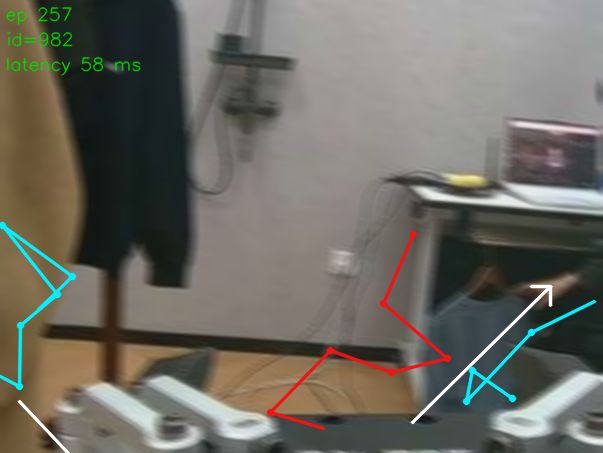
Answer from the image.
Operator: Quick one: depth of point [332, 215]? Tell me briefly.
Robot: Around 2.40 meters.
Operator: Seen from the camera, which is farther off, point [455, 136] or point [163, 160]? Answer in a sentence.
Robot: My answer is point [455, 136].
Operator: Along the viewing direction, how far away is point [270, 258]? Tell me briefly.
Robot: About 2.44 meters.
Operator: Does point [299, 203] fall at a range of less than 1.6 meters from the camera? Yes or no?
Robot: no
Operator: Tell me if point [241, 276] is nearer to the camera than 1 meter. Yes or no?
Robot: no
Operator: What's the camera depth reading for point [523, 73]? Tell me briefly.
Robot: About 2.29 meters from the camera.
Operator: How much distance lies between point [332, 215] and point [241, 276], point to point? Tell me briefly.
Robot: Somewhere around 0.42 meters.
